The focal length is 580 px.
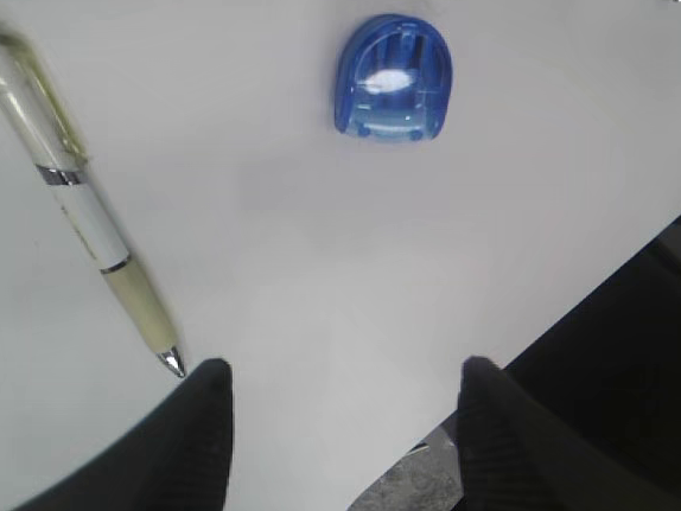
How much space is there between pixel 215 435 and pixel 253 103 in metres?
0.124

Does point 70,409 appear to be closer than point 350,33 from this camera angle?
No

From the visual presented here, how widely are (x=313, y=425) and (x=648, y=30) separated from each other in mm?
202

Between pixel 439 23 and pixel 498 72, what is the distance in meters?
0.028

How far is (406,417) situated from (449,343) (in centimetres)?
4.2

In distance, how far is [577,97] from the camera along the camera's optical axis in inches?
8.41

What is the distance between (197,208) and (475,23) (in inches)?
4.51

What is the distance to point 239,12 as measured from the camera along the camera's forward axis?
0.183m

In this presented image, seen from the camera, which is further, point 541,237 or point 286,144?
point 541,237

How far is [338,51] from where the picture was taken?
19.3 centimetres

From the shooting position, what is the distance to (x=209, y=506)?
0.334 ft

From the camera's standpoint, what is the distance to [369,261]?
229 millimetres

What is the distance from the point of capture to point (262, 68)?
19.1 centimetres

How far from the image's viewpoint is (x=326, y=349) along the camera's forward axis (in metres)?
0.243

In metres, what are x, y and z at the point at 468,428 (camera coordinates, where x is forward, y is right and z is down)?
(0.113, 0.024, 0.033)

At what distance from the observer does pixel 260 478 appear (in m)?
0.268

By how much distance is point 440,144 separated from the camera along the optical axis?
21.3cm

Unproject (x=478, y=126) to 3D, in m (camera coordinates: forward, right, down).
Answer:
(0.212, 0.050, -0.047)

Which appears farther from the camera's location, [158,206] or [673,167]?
[673,167]

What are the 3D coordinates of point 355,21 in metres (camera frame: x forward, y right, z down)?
(0.190, 0.005, -0.076)

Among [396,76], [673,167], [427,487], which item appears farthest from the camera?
[427,487]

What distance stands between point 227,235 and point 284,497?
0.136 metres

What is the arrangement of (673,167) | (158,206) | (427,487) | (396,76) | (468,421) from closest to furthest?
(468,421), (396,76), (158,206), (673,167), (427,487)
